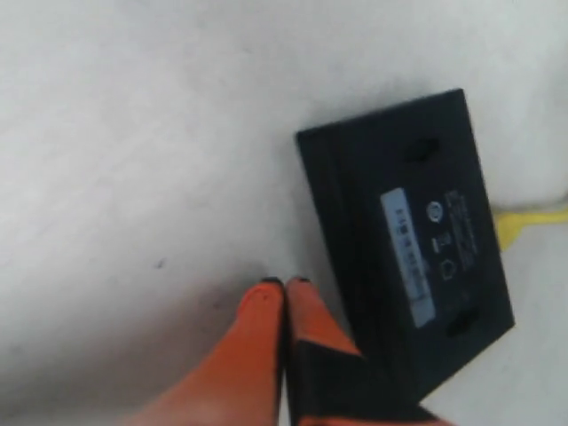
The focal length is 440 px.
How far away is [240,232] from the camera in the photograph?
12.9 centimetres

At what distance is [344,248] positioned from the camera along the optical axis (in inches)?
5.15

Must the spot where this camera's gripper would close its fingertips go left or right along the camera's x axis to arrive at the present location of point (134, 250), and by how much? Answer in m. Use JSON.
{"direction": "left", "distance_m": 0.039}

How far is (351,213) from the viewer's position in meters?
0.124

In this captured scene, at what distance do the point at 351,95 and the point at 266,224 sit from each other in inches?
2.18

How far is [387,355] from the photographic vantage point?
0.132 meters

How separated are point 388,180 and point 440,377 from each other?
2.49 inches

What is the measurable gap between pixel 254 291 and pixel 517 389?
17.0cm

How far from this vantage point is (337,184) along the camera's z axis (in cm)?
12.3

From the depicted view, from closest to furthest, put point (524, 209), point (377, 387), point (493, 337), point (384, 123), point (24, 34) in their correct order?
1. point (377, 387)
2. point (24, 34)
3. point (384, 123)
4. point (493, 337)
5. point (524, 209)

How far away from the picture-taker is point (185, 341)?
119 millimetres

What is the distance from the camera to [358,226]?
0.124 meters

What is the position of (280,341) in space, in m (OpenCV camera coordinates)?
(0.000, 0.033, 0.097)

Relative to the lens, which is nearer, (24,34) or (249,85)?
(24,34)

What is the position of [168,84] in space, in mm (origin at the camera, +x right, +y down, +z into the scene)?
(-30, -29, 117)

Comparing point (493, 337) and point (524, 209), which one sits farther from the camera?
point (524, 209)

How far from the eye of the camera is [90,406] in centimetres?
10.7

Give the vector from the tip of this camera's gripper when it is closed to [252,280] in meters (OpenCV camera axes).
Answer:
(-0.011, -0.006, 0.011)

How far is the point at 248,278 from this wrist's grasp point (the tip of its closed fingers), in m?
0.017

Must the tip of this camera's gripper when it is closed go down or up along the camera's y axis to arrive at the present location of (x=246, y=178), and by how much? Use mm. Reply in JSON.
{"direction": "up", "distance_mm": 36}

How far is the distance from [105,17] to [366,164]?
77mm

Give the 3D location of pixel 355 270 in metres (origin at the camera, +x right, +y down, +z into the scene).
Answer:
(0.022, 0.023, 0.131)

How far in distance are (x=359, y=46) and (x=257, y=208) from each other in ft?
0.229

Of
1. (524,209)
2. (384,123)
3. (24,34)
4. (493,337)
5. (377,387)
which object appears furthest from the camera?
(524,209)

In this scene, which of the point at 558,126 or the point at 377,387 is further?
the point at 558,126

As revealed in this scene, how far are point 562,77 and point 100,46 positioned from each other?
231mm

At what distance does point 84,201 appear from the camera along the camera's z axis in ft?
0.348
